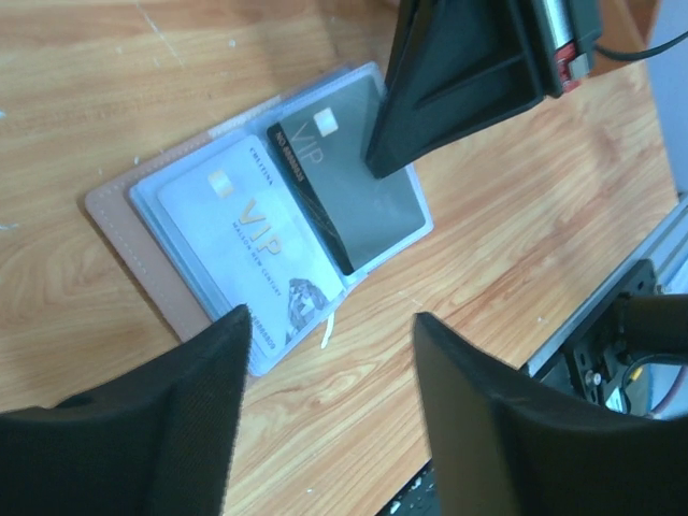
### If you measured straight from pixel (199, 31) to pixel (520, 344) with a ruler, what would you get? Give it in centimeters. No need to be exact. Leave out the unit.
29

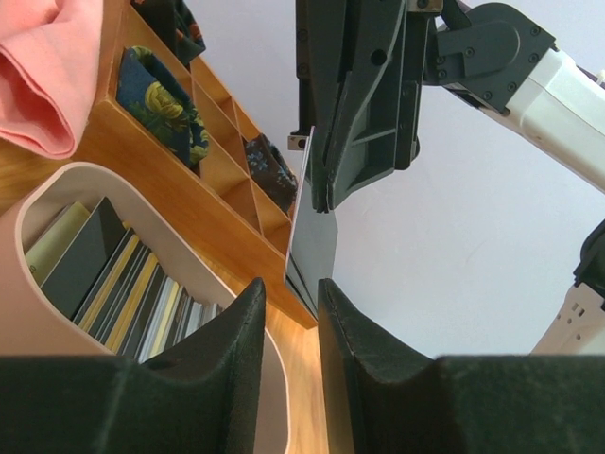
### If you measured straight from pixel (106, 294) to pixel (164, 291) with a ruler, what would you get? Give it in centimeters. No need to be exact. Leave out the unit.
5

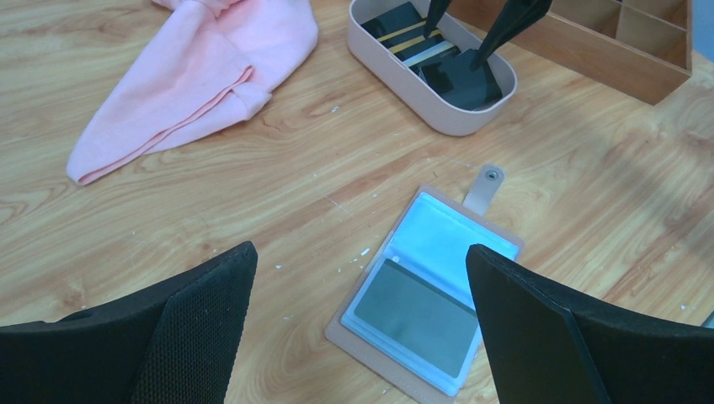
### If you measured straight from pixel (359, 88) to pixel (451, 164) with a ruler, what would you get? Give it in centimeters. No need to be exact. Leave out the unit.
13

